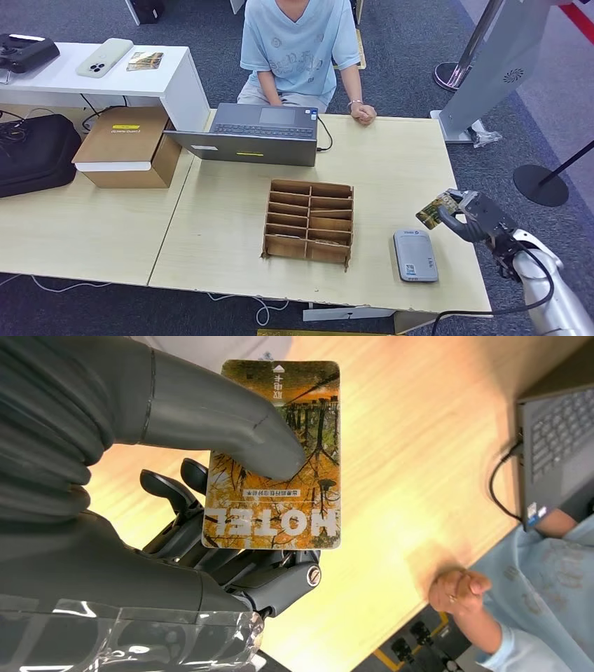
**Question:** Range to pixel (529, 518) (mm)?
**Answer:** 473

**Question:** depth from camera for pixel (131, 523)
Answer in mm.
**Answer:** 239

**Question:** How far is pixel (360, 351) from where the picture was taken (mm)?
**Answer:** 263

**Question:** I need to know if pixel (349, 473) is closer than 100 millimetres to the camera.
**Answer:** No.

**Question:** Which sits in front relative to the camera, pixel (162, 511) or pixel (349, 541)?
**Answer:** pixel (162, 511)

